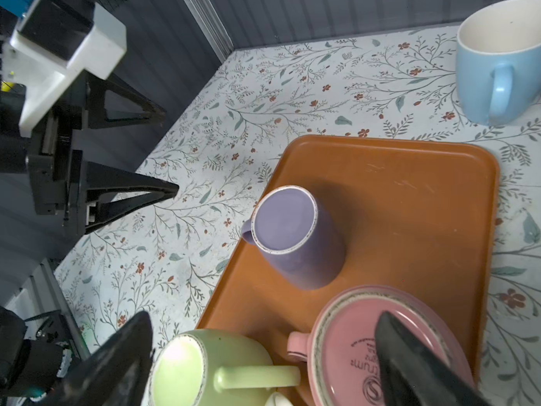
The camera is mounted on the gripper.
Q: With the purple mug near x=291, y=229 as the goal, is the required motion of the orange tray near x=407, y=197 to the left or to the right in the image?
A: left
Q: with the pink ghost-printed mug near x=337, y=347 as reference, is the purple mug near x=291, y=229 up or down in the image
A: up
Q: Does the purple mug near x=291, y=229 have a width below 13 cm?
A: yes
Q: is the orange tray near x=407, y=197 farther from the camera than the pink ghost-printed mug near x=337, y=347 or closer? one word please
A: farther
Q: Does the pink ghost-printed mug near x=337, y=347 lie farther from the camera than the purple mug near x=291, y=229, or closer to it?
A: closer
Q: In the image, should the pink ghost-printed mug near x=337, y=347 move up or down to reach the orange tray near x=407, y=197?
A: up
